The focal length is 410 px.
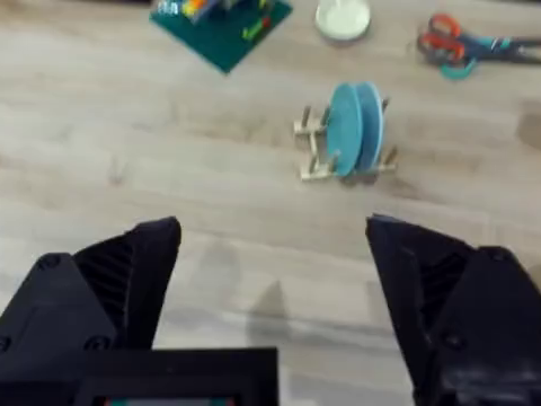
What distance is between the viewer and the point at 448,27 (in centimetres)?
60.7

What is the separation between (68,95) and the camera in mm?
590

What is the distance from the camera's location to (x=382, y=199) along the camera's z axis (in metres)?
0.546

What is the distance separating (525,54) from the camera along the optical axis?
1.999 feet

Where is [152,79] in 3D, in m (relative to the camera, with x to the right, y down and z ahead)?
(-0.171, -0.180, 0.598)

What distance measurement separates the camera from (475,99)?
0.591 metres

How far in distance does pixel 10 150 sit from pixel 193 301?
330 mm

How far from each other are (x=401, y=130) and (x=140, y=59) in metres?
0.394

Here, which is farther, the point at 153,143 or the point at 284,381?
the point at 153,143

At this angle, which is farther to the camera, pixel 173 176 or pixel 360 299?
pixel 173 176

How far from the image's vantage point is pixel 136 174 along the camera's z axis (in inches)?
21.82

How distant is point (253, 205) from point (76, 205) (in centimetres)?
23.2

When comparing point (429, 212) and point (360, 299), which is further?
point (429, 212)

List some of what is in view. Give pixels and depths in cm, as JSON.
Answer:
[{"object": "small wooden dish rack", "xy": [316, 143], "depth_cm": 55.8}]

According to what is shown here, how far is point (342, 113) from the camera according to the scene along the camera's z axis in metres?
0.500

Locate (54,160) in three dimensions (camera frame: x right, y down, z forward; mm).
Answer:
(-293, -58, 559)

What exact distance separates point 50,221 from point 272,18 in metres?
0.432

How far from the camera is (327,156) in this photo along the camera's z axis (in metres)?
0.561
